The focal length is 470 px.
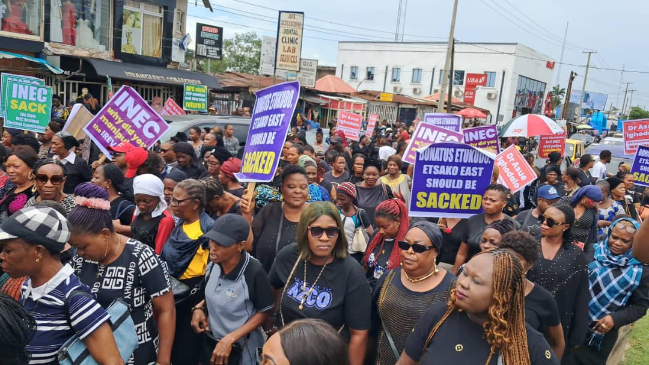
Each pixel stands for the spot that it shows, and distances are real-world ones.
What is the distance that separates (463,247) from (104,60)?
678 inches

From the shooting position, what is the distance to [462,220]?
16.2ft

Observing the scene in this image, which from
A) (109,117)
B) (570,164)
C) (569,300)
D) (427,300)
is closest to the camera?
(427,300)

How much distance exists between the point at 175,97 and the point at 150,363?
19568mm

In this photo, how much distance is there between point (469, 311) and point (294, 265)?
1.25 metres

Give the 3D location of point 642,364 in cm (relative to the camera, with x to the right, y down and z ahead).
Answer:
(334, 191, 498)

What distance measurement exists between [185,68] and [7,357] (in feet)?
76.5

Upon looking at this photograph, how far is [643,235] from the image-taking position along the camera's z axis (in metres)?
2.20

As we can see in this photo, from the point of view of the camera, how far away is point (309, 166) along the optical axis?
5703 mm

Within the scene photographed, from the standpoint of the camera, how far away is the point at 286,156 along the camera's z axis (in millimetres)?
6934

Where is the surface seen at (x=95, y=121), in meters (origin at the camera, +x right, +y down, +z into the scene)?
(-2.97, -0.80, 6.15)

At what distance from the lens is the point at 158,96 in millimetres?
20391

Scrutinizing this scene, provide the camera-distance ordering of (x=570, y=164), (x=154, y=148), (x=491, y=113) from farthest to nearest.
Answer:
(x=491, y=113) > (x=570, y=164) > (x=154, y=148)

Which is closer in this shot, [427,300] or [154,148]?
[427,300]

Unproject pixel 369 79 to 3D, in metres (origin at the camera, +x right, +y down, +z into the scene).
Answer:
(5.29, -12.21, 55.91)

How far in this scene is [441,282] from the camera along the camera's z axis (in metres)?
2.88

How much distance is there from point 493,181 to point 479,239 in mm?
2612

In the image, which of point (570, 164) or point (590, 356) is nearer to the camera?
point (590, 356)

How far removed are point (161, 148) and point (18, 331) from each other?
5.62m

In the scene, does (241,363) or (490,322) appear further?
(241,363)

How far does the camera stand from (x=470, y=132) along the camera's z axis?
28.9ft

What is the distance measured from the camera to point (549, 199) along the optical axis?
5422 mm

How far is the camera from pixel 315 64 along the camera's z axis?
24938 millimetres
